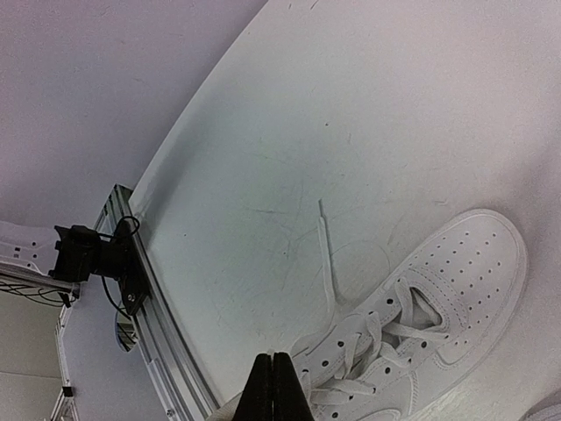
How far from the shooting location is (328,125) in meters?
0.331

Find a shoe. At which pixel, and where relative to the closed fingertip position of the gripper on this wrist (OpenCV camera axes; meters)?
(429,324), offset (0.088, 0.015, 0.058)

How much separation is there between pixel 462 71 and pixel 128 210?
619 mm

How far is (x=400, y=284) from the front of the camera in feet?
0.545

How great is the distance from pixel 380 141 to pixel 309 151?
0.278ft

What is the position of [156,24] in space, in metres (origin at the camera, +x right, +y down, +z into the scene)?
(-0.224, -0.356, 0.470)

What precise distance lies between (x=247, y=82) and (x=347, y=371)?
0.443 metres

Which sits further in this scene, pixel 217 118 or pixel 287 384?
pixel 217 118

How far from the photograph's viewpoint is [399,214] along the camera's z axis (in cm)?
25.2

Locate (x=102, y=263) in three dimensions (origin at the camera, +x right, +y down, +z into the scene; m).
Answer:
(-0.286, 0.088, 0.446)

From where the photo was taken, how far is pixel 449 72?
252 millimetres

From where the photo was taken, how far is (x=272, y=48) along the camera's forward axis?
1.479 feet

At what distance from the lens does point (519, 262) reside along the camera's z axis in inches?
5.64

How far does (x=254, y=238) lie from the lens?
350 mm

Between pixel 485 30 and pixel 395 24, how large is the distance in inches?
4.56

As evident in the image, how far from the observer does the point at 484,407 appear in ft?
0.511

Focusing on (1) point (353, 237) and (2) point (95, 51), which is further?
(2) point (95, 51)

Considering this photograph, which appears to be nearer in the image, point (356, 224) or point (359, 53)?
point (356, 224)
